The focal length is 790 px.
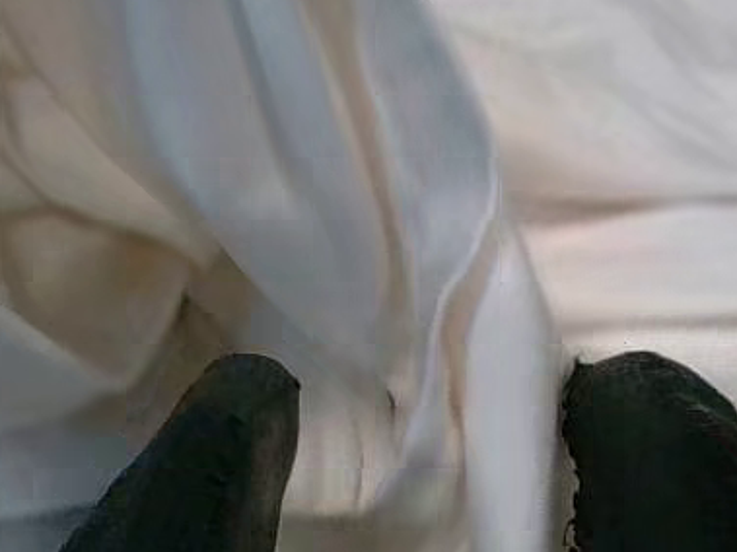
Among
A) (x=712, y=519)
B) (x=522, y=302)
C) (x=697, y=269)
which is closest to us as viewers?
(x=712, y=519)

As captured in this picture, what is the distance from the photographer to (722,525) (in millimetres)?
66

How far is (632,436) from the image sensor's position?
0.261ft

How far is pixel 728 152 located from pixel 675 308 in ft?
0.27

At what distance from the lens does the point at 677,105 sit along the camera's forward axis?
0.26 m

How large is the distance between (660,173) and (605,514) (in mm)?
176

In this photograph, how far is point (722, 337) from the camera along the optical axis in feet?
0.60

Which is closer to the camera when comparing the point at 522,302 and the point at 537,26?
the point at 522,302

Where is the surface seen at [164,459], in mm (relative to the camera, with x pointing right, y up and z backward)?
(-20, -18, -75)

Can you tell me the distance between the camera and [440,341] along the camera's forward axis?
0.10 meters

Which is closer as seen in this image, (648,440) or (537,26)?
(648,440)

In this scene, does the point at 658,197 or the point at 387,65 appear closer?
the point at 387,65

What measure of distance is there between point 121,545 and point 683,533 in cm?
4.9

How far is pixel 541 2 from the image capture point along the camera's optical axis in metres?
0.28

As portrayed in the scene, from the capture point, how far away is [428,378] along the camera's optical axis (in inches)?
4.15

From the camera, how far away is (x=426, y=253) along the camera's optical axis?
10.3 cm

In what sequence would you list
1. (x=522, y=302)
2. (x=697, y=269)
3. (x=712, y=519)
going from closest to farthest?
(x=712, y=519) < (x=522, y=302) < (x=697, y=269)

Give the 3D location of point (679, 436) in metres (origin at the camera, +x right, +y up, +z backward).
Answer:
(0.030, -0.016, -0.076)

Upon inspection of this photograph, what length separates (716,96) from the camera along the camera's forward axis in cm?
27.4

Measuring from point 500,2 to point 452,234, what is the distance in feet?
0.67

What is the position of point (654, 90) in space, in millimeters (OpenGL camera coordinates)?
(97, 63, -268)

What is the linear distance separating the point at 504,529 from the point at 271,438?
0.03 meters
